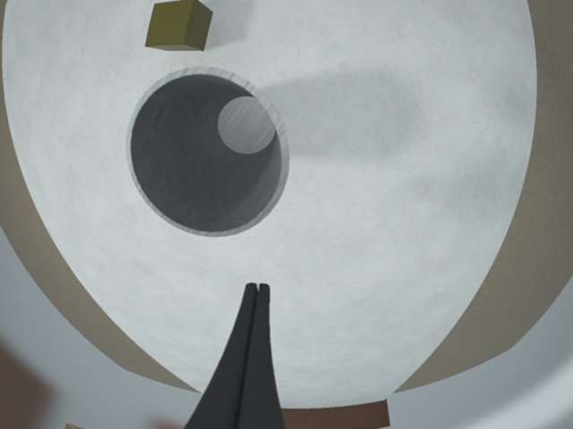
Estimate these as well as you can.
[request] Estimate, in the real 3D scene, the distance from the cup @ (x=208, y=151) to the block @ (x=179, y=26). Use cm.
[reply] 9.6 cm
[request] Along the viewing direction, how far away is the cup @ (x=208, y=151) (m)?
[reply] 0.151 m
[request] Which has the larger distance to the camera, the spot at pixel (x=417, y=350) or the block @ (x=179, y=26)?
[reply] the spot at pixel (x=417, y=350)
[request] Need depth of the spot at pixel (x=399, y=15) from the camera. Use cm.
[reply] 11.0 cm
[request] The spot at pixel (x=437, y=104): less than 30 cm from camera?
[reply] yes
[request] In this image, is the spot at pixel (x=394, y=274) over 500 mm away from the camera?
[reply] no
